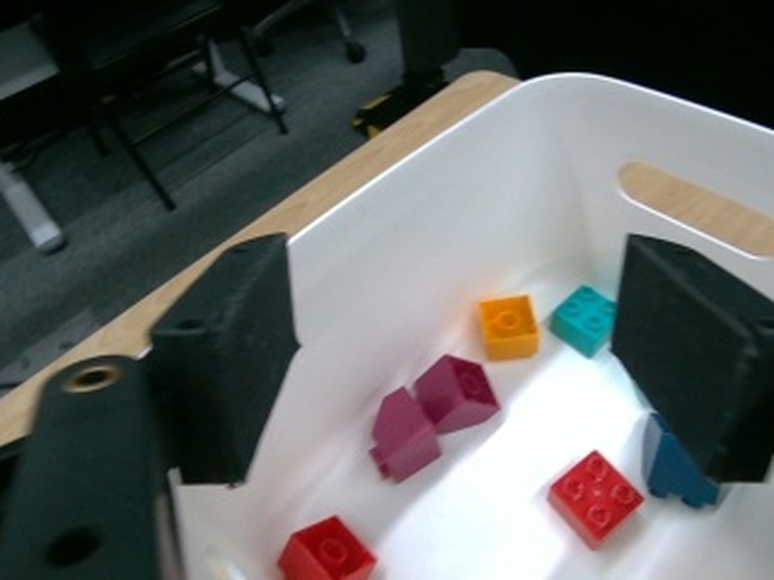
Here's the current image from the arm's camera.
To remove the teal brick at 584,317 from the shot by discarding one half, left or right, which half goes?
Right
In standard image pixel coordinates, would the check x(the magenta brick at 436,409) > x(the teal brick at 584,317) pass?
No
